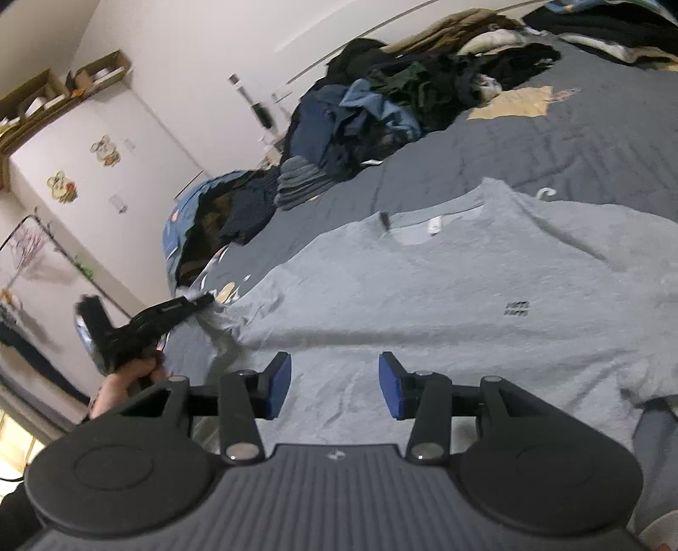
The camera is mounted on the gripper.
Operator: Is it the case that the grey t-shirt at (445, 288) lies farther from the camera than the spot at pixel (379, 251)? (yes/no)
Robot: No.
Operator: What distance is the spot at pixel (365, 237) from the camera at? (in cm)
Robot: 44.2
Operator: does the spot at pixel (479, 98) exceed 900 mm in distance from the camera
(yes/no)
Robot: No.
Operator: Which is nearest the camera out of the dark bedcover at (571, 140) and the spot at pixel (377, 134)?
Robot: dark bedcover at (571, 140)
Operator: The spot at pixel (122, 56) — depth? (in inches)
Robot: 60.7
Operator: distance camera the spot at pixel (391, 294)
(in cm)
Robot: 34.4
